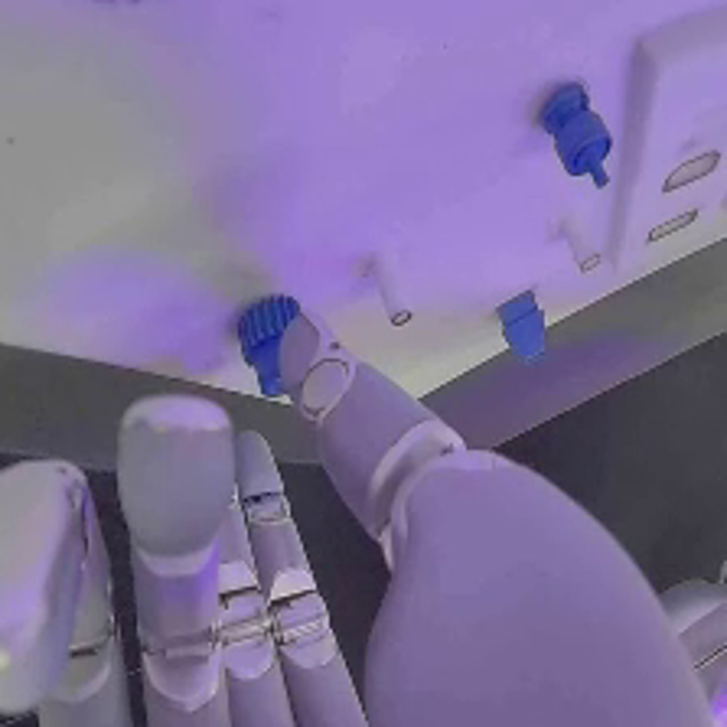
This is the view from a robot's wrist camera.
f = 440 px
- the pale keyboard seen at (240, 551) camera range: no pale keyboard visible
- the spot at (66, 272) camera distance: 9.5 centimeters
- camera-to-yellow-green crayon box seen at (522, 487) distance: no yellow-green crayon box visible
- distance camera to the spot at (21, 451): 14.5 centimeters
